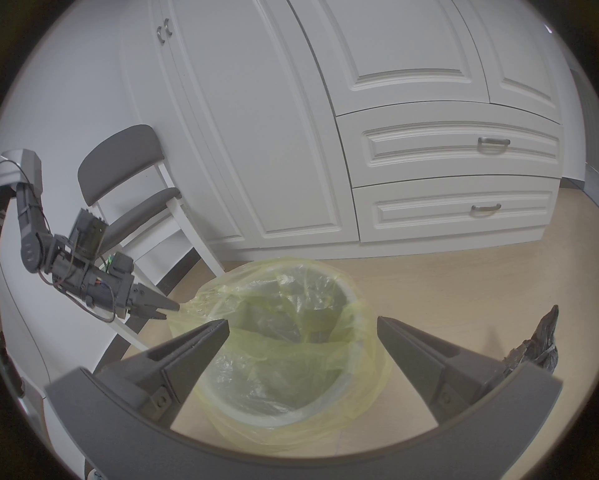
1. depth of the spot at pixel 342,131
The depth is 32.5 cm.
2. Checking: how far is the spot at pixel 444,225 from my camera right now?
37.1 cm or so.
3. How much farther into the scene does the spot at pixel 187,269 lie than the spot at pixel 207,174?
The gap is 37.4 cm.
